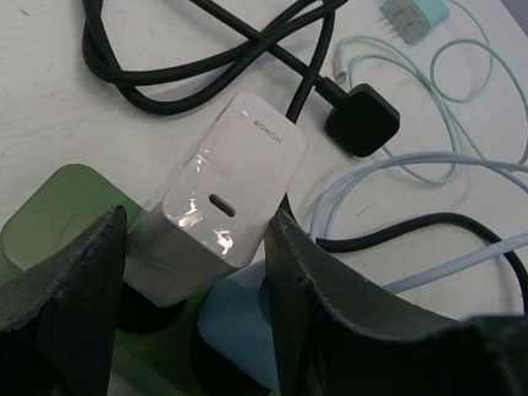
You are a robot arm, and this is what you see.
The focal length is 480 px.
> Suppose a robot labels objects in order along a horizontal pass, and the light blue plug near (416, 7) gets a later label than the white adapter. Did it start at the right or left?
Left
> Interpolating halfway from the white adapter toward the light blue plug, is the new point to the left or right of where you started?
Right
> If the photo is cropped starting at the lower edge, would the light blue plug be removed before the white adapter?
No
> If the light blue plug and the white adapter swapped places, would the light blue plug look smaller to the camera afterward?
No
